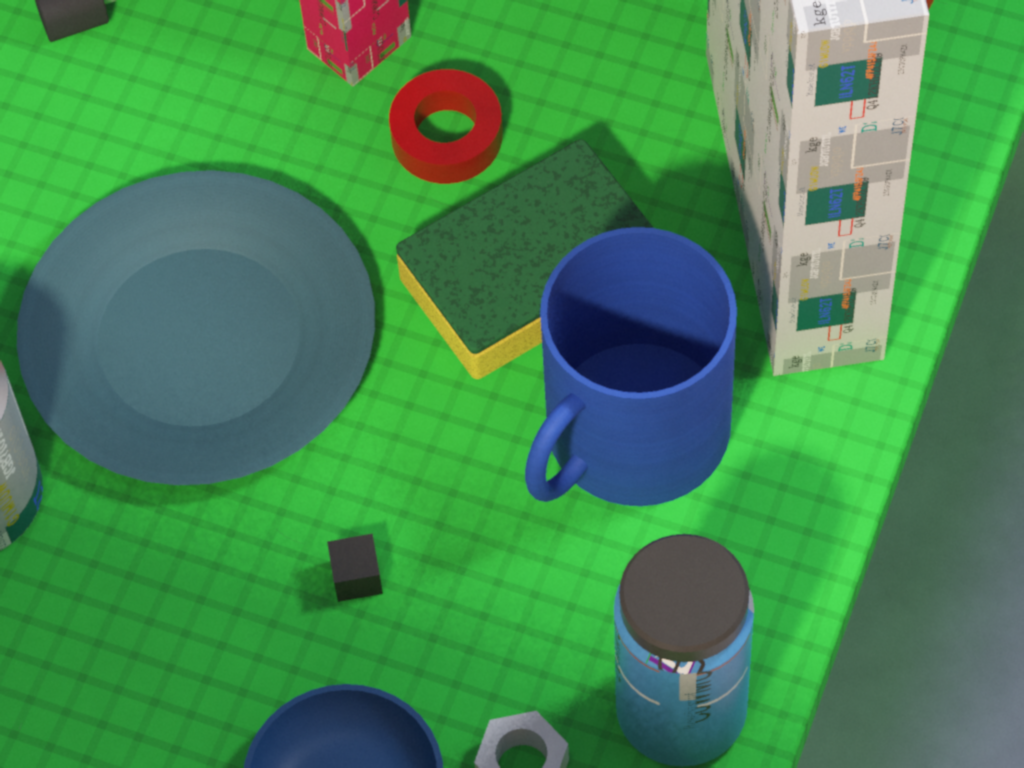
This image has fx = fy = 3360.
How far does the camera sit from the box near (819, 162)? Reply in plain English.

4.9ft from the camera.

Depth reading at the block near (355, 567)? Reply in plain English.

Looks like 5.3ft.

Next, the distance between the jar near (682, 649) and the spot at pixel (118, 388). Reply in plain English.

The distance is about 1.2ft.

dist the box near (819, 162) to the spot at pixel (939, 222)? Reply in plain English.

It's about 0.7ft.

